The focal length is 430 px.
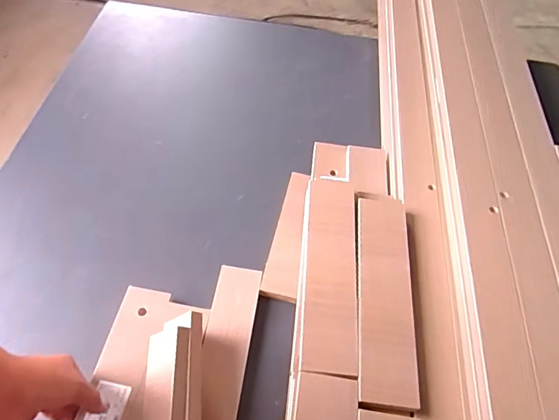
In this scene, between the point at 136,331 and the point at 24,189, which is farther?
the point at 24,189

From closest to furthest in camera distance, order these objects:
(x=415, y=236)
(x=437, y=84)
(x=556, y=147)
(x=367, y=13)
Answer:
(x=415, y=236), (x=556, y=147), (x=437, y=84), (x=367, y=13)

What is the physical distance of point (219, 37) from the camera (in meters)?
0.931

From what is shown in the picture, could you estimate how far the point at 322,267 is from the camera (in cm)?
49.8

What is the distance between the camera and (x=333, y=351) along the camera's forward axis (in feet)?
1.434

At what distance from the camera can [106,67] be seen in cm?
91.9

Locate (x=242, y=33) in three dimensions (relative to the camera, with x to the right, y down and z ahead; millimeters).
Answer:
(-79, -374, 916)

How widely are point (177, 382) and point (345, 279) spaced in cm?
21.3

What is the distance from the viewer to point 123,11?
3.400 ft

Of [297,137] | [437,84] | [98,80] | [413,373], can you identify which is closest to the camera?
[413,373]

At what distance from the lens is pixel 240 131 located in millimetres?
795

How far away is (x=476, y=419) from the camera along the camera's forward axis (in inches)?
17.78

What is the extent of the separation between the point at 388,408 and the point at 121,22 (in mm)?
981

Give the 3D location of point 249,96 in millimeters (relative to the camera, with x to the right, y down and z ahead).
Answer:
(-57, -217, 821)

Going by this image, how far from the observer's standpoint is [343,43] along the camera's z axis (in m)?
0.960

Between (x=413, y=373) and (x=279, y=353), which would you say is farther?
(x=279, y=353)

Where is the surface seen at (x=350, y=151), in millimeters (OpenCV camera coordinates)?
(112, -93, 682)

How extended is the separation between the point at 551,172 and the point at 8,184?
82.9 centimetres

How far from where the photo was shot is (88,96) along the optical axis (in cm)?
85.5

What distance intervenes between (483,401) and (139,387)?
0.396 m

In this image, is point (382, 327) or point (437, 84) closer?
point (382, 327)

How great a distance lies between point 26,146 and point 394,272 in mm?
661

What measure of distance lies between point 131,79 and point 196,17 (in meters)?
0.237
